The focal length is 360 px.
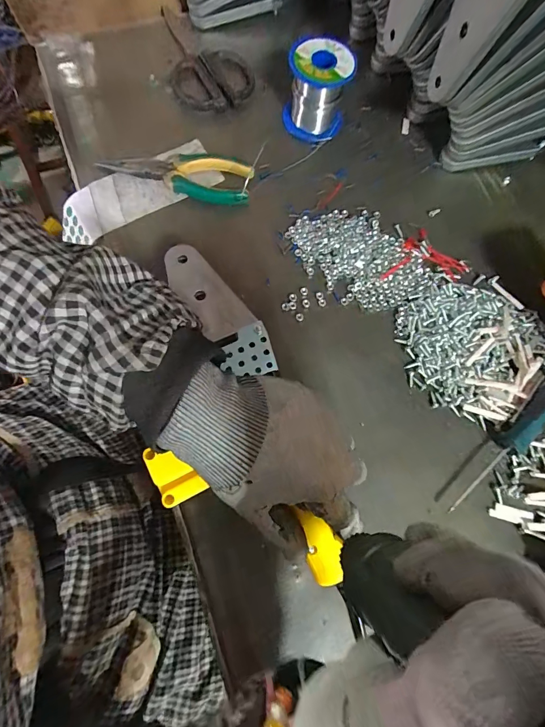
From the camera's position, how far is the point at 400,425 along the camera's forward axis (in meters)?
0.315

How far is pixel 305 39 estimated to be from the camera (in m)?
0.353

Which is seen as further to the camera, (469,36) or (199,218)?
(199,218)

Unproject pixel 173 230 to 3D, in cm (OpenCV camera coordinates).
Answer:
(-9.9, -13.2, 36.2)

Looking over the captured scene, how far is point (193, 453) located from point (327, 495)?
0.084 meters

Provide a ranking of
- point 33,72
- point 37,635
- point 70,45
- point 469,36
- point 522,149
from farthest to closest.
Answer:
1. point 33,72
2. point 70,45
3. point 522,149
4. point 469,36
5. point 37,635

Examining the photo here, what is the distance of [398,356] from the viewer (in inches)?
12.93

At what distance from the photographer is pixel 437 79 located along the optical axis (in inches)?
12.15

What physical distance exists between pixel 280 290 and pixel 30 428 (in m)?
0.285

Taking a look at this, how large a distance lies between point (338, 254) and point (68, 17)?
1.358ft

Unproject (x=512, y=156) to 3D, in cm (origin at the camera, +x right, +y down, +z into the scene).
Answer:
(25.8, -22.1, 38.9)

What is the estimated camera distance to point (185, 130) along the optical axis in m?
0.418

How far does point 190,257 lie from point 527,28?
295 millimetres

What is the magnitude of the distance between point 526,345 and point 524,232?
0.129m

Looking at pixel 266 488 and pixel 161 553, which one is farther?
pixel 161 553

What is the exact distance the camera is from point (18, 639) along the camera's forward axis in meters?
0.196

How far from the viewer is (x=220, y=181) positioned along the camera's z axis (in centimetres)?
37.8

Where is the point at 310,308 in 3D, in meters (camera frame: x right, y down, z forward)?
(0.035, -0.051, 0.337)

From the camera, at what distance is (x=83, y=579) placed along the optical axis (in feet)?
0.979

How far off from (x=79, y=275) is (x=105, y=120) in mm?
328

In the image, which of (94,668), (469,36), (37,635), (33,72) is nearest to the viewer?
(37,635)

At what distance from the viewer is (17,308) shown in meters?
0.205

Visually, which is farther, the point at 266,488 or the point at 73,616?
the point at 73,616
